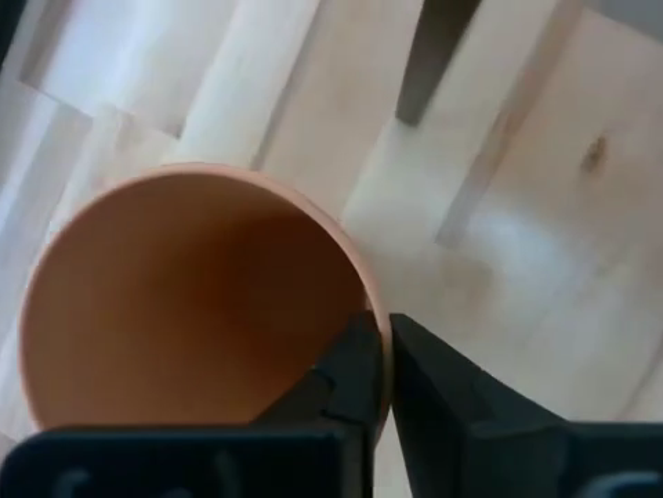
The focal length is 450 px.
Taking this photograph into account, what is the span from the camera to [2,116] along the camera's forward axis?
0.778 ft

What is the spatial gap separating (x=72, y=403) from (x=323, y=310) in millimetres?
105

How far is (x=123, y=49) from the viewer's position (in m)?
0.23

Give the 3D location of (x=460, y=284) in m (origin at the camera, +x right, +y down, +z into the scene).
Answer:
(0.063, 0.017, 0.216)

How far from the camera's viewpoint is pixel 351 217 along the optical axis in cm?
22.0

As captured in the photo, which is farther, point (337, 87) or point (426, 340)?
point (337, 87)

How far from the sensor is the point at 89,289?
11.6cm

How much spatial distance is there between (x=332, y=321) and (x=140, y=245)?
9.5cm

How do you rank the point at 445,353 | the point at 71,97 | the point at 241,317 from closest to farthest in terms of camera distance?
the point at 445,353 < the point at 241,317 < the point at 71,97

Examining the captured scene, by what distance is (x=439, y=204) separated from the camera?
0.21m

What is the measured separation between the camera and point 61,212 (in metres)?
0.24

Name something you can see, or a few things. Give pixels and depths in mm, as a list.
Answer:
- orange-brown cup (187, 305): 151 mm

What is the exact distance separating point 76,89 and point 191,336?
0.16 m

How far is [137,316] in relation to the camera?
0.13 metres

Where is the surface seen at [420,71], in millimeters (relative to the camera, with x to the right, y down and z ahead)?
(42, -84, 210)

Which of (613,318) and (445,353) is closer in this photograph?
(445,353)

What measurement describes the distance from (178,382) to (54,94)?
0.18 m

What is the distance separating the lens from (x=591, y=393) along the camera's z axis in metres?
0.21
